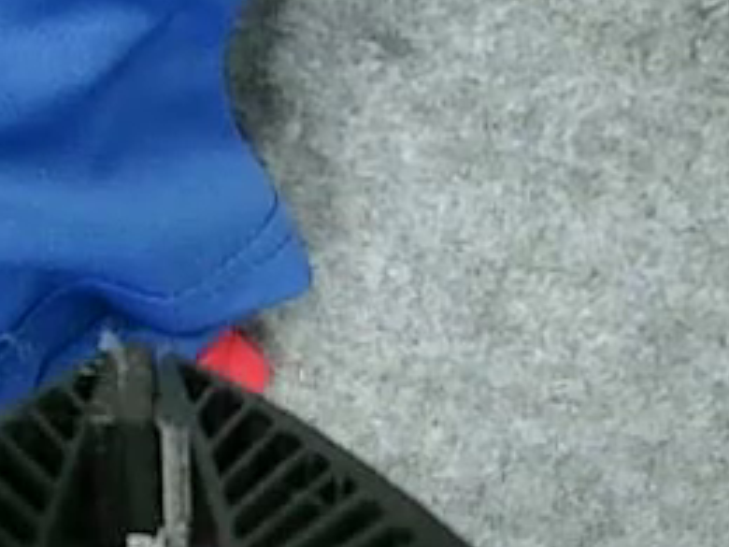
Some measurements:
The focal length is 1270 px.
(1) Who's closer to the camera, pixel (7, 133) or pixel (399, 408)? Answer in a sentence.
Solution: From the camera's viewpoint, the closer of pixel (7, 133) and pixel (399, 408) is pixel (7, 133).
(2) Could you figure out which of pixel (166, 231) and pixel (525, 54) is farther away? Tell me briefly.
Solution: For pixel (166, 231) versus pixel (525, 54), the deeper object is pixel (525, 54).
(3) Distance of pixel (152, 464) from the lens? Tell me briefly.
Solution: By my estimate, pixel (152, 464) is 123 mm from the camera.
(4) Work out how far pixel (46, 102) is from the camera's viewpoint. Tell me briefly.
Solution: The camera is separated from pixel (46, 102) by 185 mm.
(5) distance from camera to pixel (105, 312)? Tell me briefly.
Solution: Pixel (105, 312) has a depth from the camera of 222 mm.
